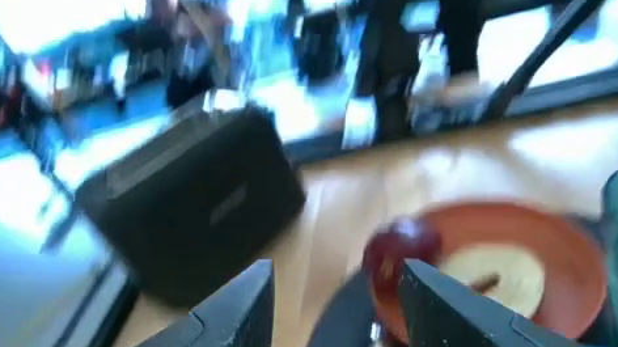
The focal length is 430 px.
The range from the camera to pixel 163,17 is 233.3 centimeters.
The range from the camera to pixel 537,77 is 65.6 centimeters.
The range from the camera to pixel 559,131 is 56.5 centimeters.
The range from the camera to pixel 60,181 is 283.3 centimeters.
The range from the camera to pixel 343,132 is 72.3 centimeters.
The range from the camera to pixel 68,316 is 199.6 centimeters.
